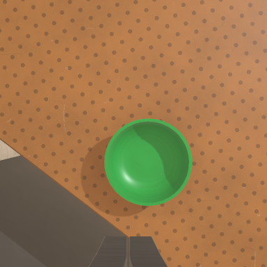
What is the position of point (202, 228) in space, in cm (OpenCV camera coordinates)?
(7.6, 10.5, 30.8)

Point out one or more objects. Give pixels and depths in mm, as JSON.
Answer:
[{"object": "bowl", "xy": [148, 162], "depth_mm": 302}]

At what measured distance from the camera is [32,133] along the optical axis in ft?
1.002

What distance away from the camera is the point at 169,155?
30.1 centimetres

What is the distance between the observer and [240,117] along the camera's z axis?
0.305 metres

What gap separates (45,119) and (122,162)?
98mm

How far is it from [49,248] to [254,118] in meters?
0.389

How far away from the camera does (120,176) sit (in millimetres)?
296

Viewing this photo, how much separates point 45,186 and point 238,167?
52.4cm

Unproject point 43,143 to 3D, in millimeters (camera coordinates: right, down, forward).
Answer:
(-100, 11, 306)

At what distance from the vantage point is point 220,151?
12.04 inches

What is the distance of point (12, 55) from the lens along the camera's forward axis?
30.3cm

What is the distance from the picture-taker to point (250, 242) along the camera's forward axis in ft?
1.010

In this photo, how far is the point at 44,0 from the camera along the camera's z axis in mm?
302

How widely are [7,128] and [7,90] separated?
0.043 m
